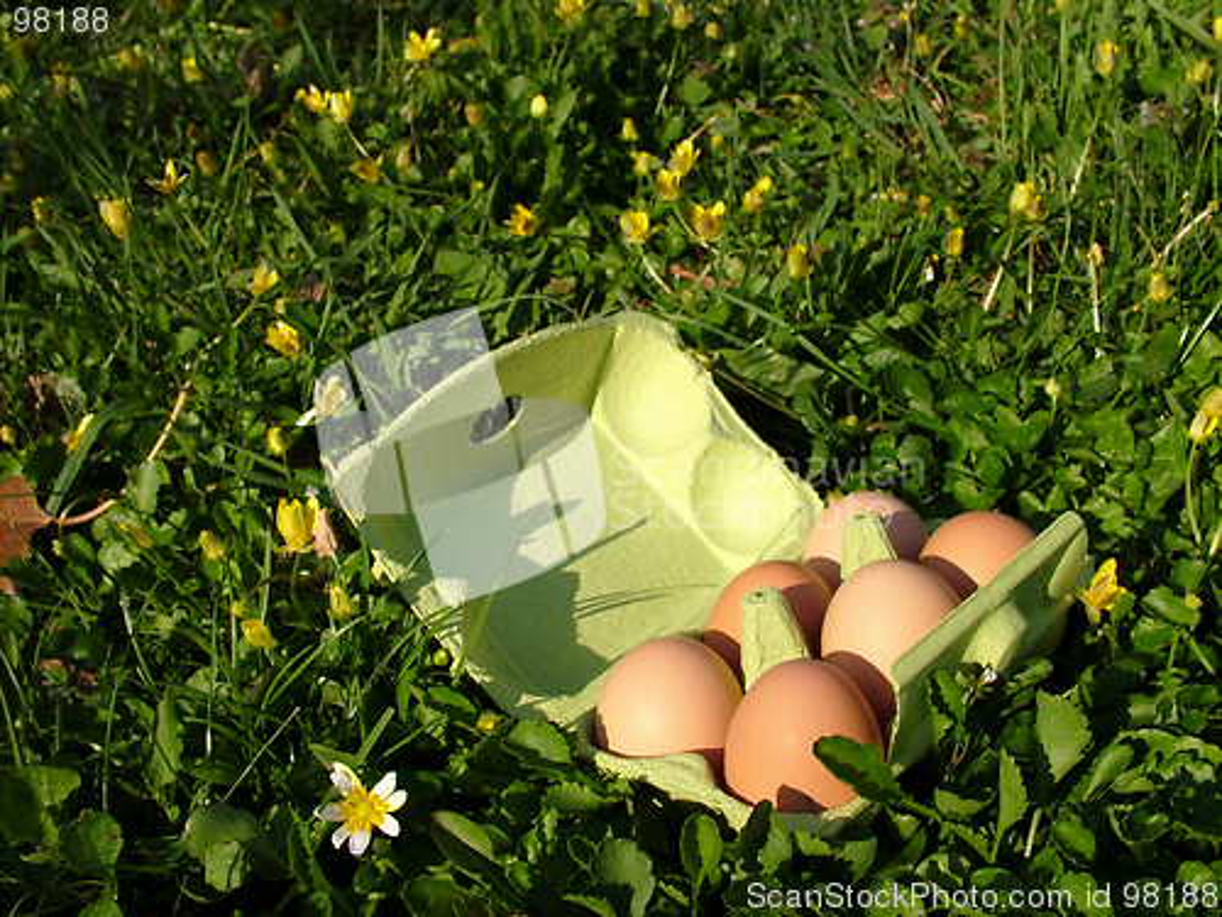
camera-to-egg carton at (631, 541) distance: 59.3 cm
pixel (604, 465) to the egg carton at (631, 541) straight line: 3.6 cm
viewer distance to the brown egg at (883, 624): 47.6 cm
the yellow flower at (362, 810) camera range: 47.6 cm
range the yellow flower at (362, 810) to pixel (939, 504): 23.8 cm
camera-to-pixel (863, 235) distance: 68.3 cm
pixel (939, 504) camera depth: 58.5 cm
